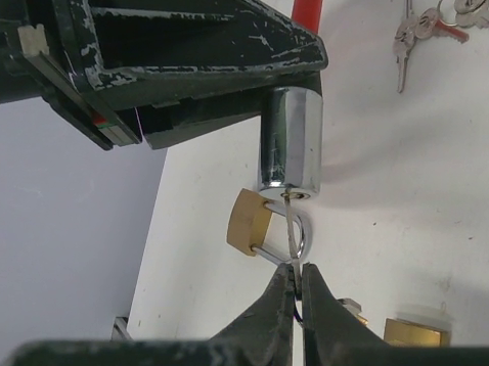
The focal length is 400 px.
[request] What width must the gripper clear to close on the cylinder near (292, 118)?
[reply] About 23 mm
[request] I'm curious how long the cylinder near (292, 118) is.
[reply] About 41 mm
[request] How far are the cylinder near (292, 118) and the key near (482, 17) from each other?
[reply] About 152 mm
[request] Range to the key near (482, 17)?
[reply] About 226 mm
